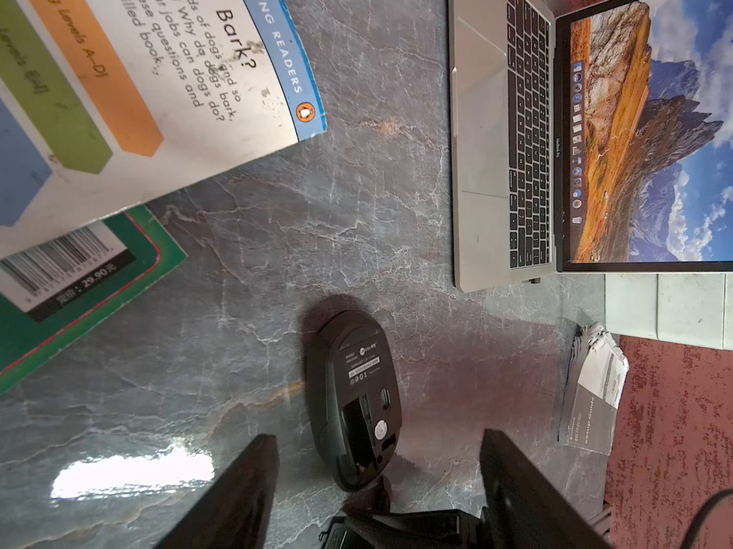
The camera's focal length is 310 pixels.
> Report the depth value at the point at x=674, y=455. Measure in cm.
57.9 cm or so.
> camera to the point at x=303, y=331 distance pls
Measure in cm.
About 18.6 cm from the camera.
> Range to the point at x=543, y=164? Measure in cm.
About 36.6 cm from the camera.
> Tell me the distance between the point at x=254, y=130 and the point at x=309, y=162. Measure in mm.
It comes to 36 mm.
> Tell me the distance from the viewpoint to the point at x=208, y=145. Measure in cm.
Its depth is about 14.5 cm.
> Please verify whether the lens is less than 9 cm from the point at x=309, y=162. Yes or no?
No.
